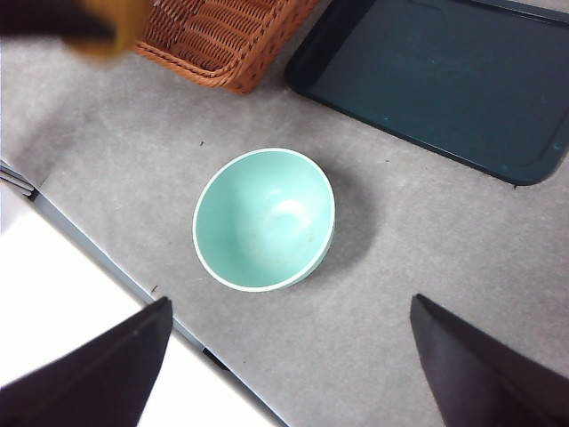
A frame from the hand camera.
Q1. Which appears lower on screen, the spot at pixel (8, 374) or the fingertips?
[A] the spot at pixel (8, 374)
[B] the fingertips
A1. A

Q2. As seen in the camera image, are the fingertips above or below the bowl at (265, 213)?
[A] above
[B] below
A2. B

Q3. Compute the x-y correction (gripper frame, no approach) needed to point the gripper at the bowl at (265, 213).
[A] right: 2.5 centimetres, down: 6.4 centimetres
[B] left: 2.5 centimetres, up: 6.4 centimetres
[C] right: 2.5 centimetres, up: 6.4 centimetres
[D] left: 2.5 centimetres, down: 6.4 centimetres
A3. D

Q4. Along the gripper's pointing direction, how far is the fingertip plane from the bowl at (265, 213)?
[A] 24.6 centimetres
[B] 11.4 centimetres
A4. A

